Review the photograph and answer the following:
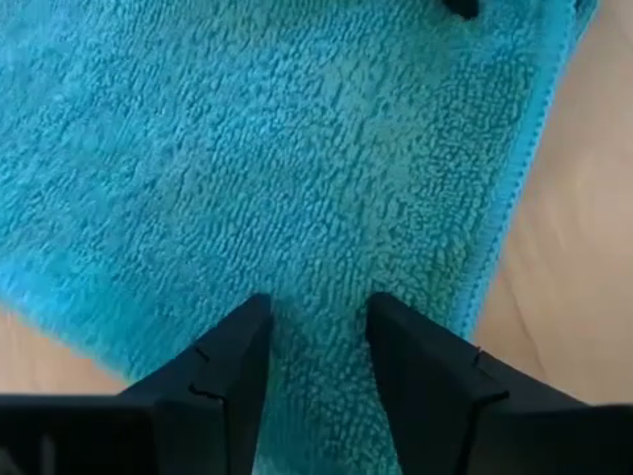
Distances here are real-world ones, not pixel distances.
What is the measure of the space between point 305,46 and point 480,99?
51mm

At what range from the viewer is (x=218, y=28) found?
0.421 feet

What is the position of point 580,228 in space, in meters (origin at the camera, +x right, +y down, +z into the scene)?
(0.060, -0.002, 0.102)

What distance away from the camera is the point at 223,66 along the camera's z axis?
126mm

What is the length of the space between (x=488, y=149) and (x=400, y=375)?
0.06m

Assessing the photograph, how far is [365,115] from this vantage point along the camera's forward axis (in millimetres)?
118

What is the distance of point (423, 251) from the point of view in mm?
108

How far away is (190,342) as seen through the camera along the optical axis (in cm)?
11.3

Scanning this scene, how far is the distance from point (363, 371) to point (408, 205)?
4.3cm

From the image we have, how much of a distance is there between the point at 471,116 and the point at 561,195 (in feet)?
0.10

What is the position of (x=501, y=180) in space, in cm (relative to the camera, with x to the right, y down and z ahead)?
(4.5, -1.4, 10.8)

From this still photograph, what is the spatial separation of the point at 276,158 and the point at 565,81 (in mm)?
74

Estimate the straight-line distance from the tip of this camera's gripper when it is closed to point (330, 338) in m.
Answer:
0.006

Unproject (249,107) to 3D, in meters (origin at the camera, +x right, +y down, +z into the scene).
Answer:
(-0.020, -0.038, 0.123)

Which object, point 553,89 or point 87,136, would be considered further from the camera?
point 87,136

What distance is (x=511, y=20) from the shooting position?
0.376ft

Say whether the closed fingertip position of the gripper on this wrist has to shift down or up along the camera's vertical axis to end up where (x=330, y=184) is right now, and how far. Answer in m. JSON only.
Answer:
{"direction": "up", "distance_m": 0.035}

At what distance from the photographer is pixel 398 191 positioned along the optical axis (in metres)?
0.11

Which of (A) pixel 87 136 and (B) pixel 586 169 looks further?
(A) pixel 87 136

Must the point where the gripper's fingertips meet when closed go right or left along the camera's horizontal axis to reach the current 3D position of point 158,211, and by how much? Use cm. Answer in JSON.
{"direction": "left", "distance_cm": 4.8}

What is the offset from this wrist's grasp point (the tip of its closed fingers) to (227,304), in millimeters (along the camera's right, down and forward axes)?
(-26, -2, 3)

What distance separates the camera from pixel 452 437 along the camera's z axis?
6.6cm

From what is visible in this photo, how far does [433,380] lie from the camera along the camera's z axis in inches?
2.84

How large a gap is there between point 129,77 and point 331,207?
0.08m
